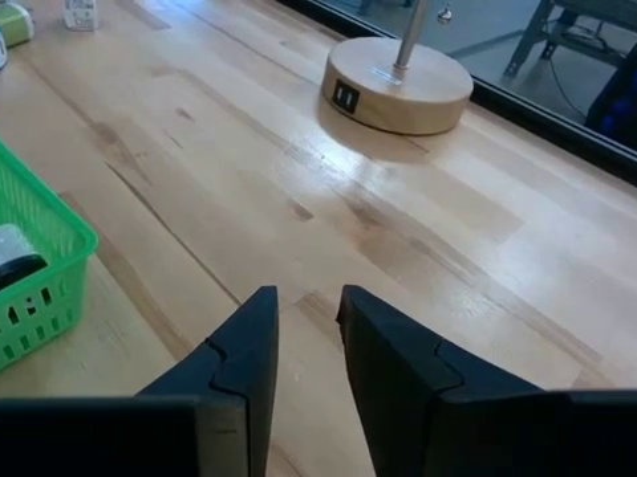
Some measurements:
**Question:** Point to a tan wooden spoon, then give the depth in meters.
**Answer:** I can't answer that: there isn't a tan wooden spoon in the photo.

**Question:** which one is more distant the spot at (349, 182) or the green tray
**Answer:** the spot at (349, 182)

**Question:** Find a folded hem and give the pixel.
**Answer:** I can't see the folded hem here.

